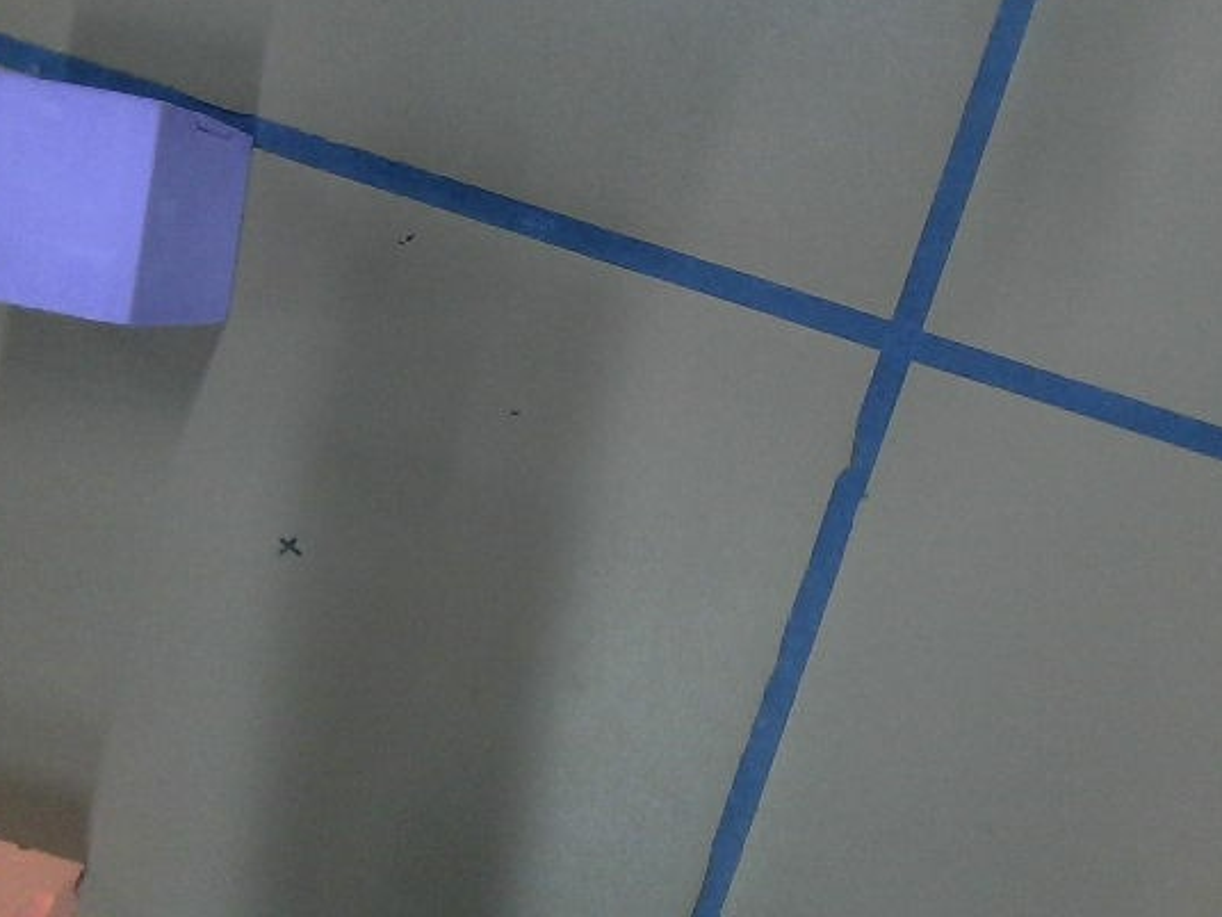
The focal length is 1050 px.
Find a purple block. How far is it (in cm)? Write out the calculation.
Pixel: (87, 204)
Endpoints: (62, 314), (103, 89)
Size in pixels = sqrt((103 - 62)^2 + (314 - 89)^2) = 229 px
Actual size: about 6.0 cm
Depth = focal length * actual size / size in pixels = 1050 * 6.0 / 229 = 27.5 cm
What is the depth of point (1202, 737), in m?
0.341
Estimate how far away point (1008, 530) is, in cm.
33.7
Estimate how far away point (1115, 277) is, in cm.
33.2
